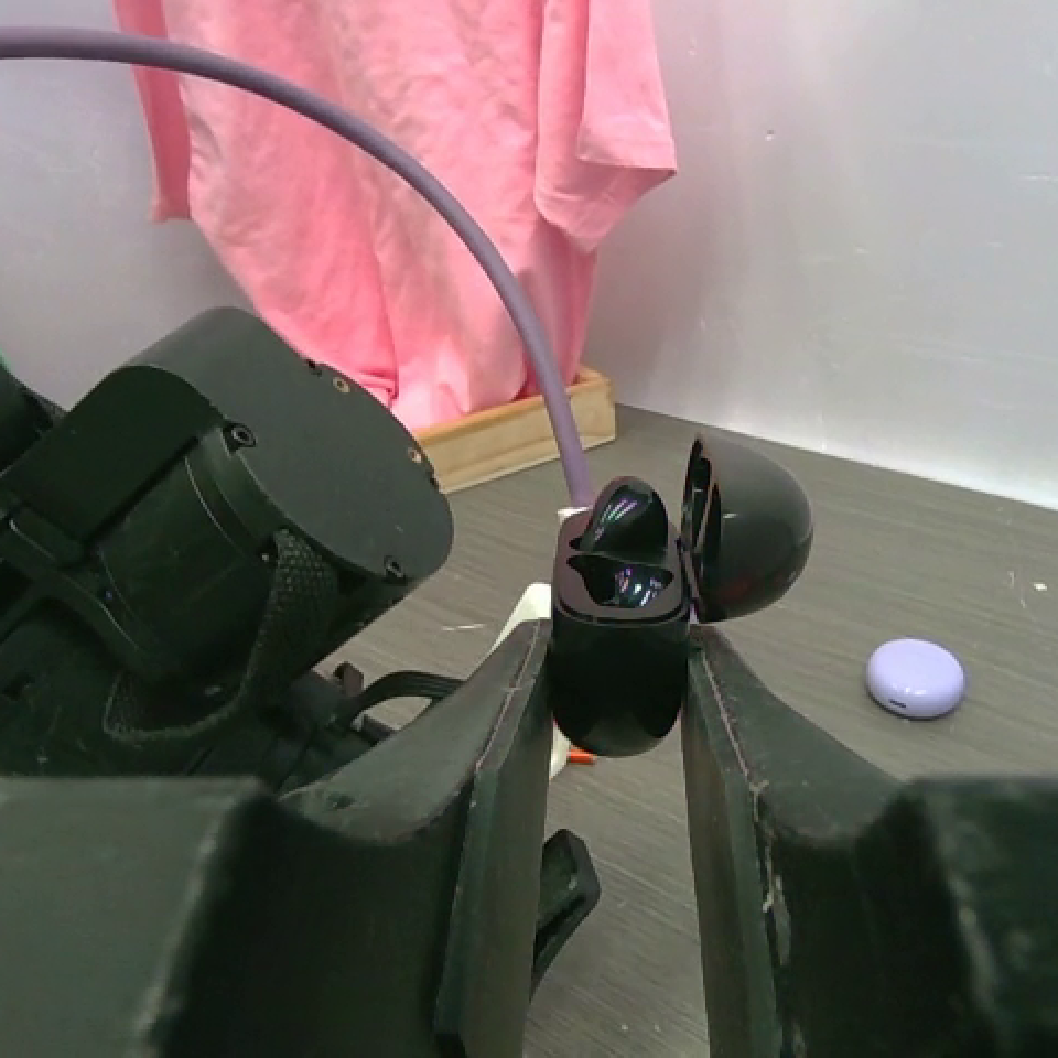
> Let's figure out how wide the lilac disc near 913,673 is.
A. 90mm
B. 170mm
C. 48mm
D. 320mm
C.
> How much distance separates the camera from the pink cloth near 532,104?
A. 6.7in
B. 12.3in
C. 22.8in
C.
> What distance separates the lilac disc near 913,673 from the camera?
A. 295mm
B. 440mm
B.
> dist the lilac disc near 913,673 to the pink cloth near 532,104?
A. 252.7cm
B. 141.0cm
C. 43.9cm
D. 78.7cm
C.
